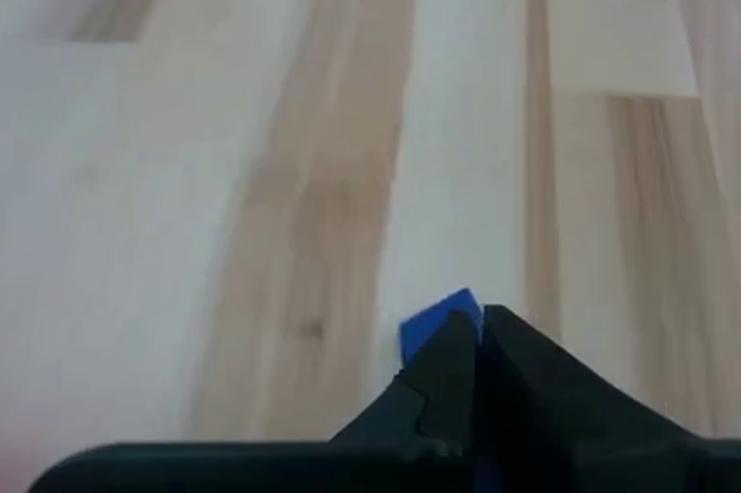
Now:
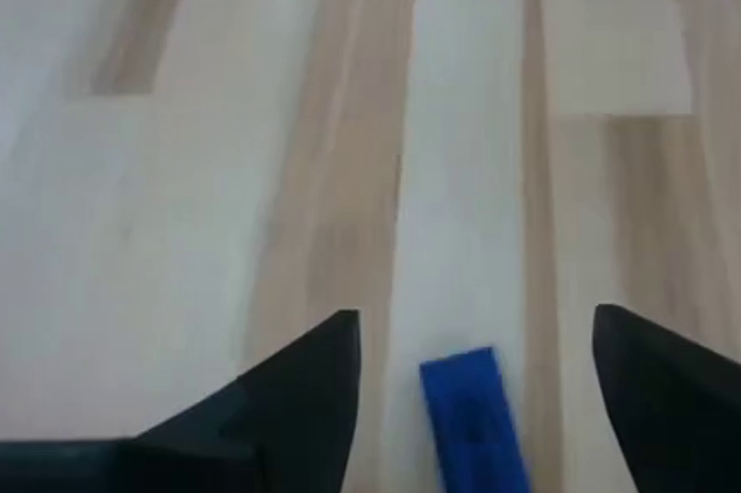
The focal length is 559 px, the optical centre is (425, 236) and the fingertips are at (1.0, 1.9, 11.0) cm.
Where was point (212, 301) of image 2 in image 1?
[186, 242]
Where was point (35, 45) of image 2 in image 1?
[7, 0]
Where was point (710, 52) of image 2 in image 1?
[712, 43]
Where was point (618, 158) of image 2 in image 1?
[621, 130]
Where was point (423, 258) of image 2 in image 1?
[420, 210]
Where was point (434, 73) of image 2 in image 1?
[436, 45]
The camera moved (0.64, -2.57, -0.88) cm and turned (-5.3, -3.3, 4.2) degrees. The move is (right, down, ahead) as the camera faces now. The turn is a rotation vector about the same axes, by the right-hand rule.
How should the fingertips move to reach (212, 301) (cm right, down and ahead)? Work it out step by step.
In image 1: (186, 242)
Lens distortion: small
Corrected for the turn = (186, 242) rotated by (5.3, 3.3, -4.2) degrees = (222, 207)
Shift in y = 207 − 301 = -94 px
Pixels from centre = 207 − 236 = -29 px
Depth = (focal length × move down − pixels from centre × move ahead) / shift = (559 × (-2.57) − (-29) × (-0.88)) / (-94) = (-1436.63 − 25.52) / (-94) = -1462.15 / (-94) = 15.6 cm
Right of the camera = (x − centre x) × depth / focal length = (212 − 425) × 15.6 / 559 = -5.9 cm
Down from the camera = (y − centre y) × depth / focal length = (301 − 236) × 15.6 / 559 = 1.8 cm
From the fingertips = (right, down, depth) − fingertips = (-5.9, 1.8, 15.6) − (1.0, 1.9, 11.0) = (-6.9, -0.1, 4.6) cm
Between the fingers? no
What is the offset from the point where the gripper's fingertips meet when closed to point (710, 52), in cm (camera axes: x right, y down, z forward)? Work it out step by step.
In image 1: (712, 43)
Lens distortion: small
Corrected for the turn = (712, 43) rotated by (5.3, 3.3, -4.2) degrees = (748, -48)
Shift in y = -48 − 52 = -100 px
Pixels from centre = -48 − 236 = -284 px
Depth = (focal length × move down − pixels from centre × move ahead) / shift = (559 × (-2.57) − (-284) × (-0.88)) / (-100) = (-1436.63 − 249.92) / (-100) = -1686.55 / (-100) = 16.9 cm
Right of the camera = (x − centre x) × depth / focal length = (710 − 425) × 16.9 / 559 = 8.6 cm
Down from the camera = (y − centre y) × depth / focal length = (52 − 236) × 16.9 / 559 = -5.6 cm
From the fingertips = (right, down, depth) − fingertips = (8.6, -5.6, 16.9) − (1.0, 1.9, 11.0) = (7.6, -7.5, 5.9) cm
Between the fingers? no
